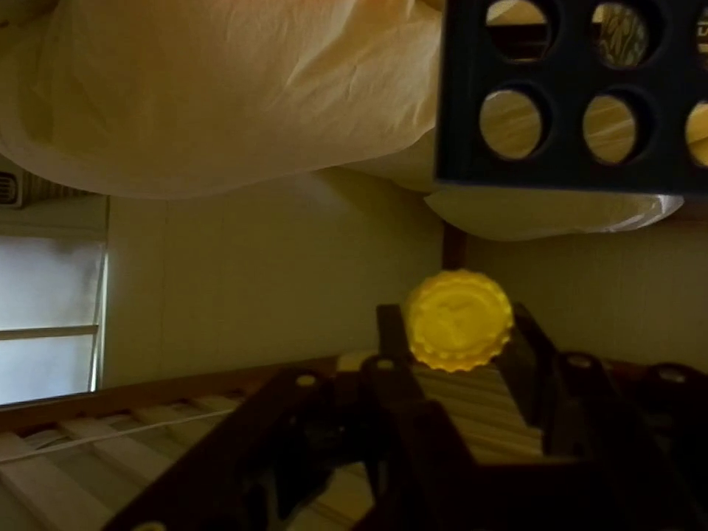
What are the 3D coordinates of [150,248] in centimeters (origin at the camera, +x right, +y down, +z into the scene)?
(-48.0, -3.9, 127.8)

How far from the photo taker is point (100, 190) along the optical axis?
2.051 ft

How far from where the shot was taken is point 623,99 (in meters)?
0.188

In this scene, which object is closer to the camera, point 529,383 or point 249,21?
point 529,383

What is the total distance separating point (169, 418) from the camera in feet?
3.763

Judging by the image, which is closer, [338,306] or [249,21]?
[249,21]

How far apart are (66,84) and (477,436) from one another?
107.4 centimetres

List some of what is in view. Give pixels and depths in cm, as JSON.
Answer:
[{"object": "round yellow plastic disc", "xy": [459, 321], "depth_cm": 15.3}]

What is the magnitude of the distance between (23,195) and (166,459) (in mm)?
596

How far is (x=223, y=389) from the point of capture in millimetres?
1386

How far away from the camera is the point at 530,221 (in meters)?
1.616

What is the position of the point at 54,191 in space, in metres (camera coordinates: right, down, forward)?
(-0.616, -0.153, 1.120)

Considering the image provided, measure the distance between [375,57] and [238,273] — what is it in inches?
41.25

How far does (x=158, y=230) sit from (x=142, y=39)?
0.948 m

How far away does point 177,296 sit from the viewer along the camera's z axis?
133.3 centimetres

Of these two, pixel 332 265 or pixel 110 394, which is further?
pixel 332 265

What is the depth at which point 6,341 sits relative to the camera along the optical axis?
107.7cm

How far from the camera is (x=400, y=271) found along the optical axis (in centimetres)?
193.2
